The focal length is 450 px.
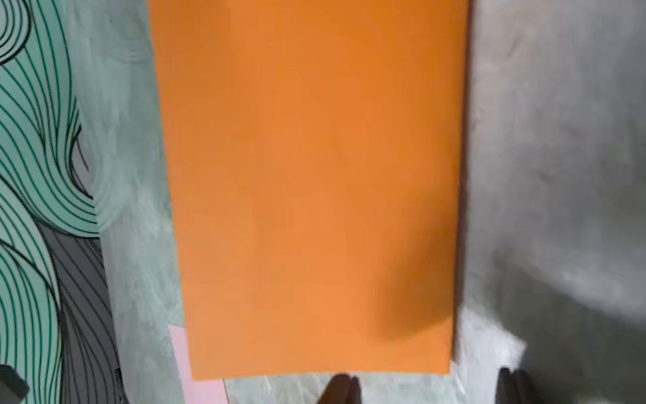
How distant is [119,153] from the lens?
0.429 metres

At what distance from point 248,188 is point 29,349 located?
28.70 inches

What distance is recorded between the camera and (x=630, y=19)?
5.7 centimetres

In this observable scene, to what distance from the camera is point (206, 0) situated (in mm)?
100

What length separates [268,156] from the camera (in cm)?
10.7

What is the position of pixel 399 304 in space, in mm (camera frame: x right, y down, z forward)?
(19, 22, 107)

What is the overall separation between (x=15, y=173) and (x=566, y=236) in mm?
706

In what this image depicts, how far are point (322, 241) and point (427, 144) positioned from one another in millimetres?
33

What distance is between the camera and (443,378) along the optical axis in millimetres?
112

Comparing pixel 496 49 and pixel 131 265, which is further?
pixel 131 265

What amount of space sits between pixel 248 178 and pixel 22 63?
0.623 m

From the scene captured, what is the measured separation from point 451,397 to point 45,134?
66.5 cm

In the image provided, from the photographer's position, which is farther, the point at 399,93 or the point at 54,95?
the point at 54,95

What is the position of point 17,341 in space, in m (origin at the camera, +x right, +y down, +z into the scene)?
(-0.382, 0.162, 0.709)

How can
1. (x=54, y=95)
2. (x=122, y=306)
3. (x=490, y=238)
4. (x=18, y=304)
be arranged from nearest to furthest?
(x=490, y=238) < (x=122, y=306) < (x=54, y=95) < (x=18, y=304)

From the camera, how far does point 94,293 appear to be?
2.425 feet

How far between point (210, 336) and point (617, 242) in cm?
9.9

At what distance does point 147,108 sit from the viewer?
316 millimetres

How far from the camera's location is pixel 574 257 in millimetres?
74

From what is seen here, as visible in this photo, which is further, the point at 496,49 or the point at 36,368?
the point at 36,368

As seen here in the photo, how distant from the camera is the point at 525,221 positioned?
8.1 centimetres

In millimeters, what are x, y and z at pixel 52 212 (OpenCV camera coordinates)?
(-338, 6, 681)

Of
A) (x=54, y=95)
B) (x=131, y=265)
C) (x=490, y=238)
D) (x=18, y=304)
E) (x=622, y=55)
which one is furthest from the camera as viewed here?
(x=18, y=304)
